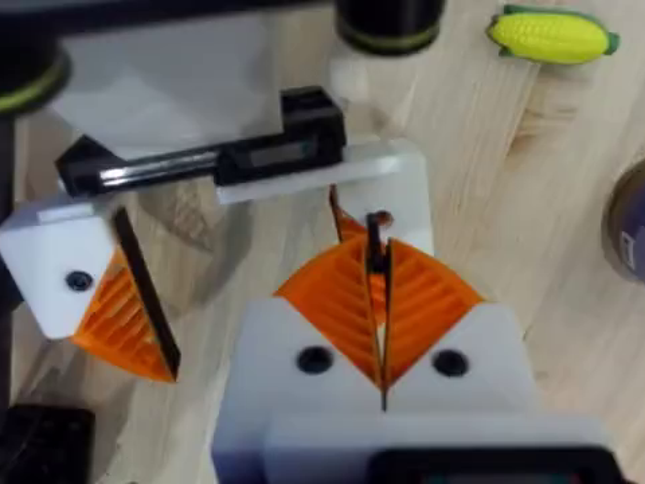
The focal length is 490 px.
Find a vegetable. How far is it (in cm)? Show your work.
Position in the image: (552, 32)
Endpoints: (487, 28), (619, 45)
Size in the image = √((619 − 487)² + (45 − 28)²) = 133 px
Actual size ≈ 9.4 cm
Depth = focal length × actual size / size in the image = 490 × 9.4 / 133 = 34.6 cm
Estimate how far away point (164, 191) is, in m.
0.38
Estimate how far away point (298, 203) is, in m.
0.40
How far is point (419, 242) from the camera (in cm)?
22.9
